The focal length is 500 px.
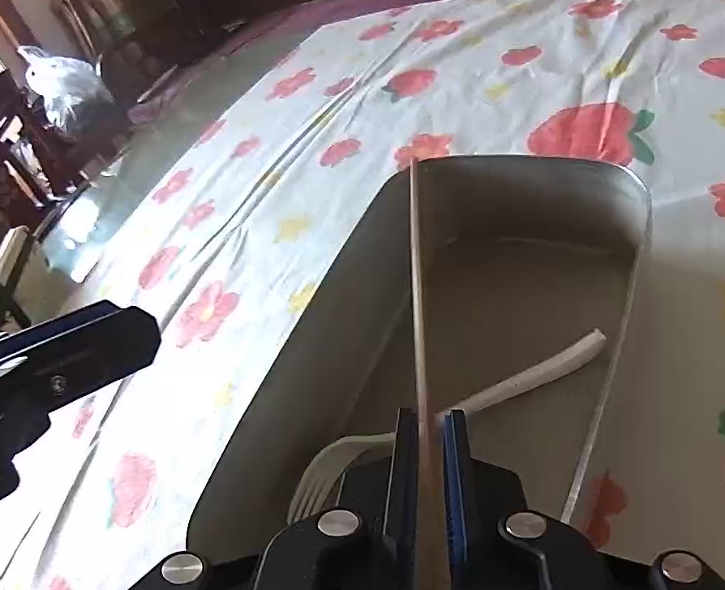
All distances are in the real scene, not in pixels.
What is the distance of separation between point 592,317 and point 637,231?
4.2 centimetres

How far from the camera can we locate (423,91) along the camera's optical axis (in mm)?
395

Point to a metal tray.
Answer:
(311, 324)

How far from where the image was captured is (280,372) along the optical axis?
0.189 m

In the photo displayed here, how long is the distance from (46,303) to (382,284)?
464 mm

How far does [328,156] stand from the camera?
38.8cm

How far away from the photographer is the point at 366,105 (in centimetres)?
41.9

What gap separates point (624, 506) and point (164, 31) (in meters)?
1.826

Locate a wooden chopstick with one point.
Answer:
(418, 290)

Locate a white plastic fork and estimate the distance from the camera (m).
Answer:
(529, 376), 0.186 m

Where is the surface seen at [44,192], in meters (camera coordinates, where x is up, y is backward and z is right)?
(0.307, -1.274, -0.977)

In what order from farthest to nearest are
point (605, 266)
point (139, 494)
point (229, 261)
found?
point (229, 261), point (139, 494), point (605, 266)

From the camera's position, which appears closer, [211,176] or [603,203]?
[603,203]

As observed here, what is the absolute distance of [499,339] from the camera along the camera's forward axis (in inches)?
8.43

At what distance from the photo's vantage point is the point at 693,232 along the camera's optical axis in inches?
7.89

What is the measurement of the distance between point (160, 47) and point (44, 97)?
0.491 meters

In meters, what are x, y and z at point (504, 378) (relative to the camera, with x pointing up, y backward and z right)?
(-0.035, -0.201, 0.059)

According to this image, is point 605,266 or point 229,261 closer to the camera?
point 605,266

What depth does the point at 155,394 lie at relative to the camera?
0.300 metres

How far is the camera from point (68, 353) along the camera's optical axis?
117 millimetres
